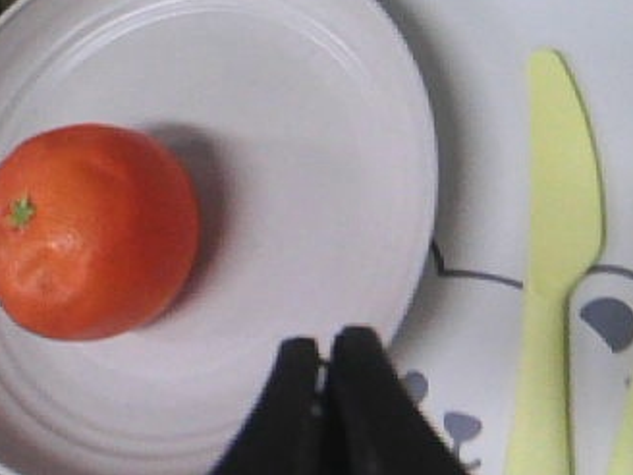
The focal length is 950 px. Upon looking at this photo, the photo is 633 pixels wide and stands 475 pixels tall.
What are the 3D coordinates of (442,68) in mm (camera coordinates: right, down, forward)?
(43, -57, 319)

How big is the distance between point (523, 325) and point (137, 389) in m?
0.130

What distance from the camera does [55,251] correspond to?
0.279m

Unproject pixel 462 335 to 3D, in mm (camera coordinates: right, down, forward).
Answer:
(45, 30, 298)

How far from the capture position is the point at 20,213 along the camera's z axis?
11.19 inches

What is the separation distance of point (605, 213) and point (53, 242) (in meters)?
0.165

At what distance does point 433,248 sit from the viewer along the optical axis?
30.7cm

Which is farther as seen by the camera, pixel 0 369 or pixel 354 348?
pixel 0 369

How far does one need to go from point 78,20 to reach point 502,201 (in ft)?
0.582

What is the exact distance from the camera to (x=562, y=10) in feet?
1.013

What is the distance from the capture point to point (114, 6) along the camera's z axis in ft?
1.178

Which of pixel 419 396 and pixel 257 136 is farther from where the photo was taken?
pixel 257 136

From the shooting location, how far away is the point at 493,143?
1.008 ft

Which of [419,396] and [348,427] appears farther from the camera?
[419,396]

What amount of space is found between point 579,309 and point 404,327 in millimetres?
54

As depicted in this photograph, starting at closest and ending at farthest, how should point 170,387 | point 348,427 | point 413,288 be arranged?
point 348,427 → point 413,288 → point 170,387

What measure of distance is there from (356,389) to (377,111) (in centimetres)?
23.2

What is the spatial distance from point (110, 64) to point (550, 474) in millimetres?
212

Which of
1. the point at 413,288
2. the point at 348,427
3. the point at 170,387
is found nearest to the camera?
the point at 348,427

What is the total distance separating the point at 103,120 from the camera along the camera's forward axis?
1.165ft

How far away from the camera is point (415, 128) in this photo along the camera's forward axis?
1.024 feet

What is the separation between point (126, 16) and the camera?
36.0 centimetres

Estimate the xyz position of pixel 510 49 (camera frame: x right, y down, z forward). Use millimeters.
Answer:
(65, -63, 312)
